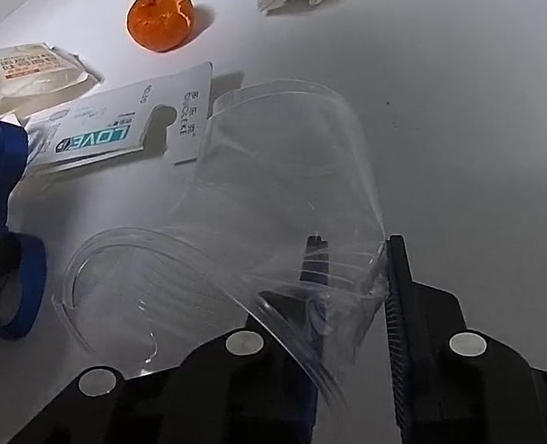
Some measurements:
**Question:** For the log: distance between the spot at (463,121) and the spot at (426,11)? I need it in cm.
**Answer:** Around 8.1 cm, point to point.

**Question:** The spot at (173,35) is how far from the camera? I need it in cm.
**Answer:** Roughly 26.8 cm from the viewpoint.

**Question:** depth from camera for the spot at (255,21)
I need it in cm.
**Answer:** 26.9 cm from the camera.

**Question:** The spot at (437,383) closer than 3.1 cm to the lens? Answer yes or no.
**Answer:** no

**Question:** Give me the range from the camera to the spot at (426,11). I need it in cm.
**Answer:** About 22.5 cm.

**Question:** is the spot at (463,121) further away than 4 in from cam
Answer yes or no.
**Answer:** yes

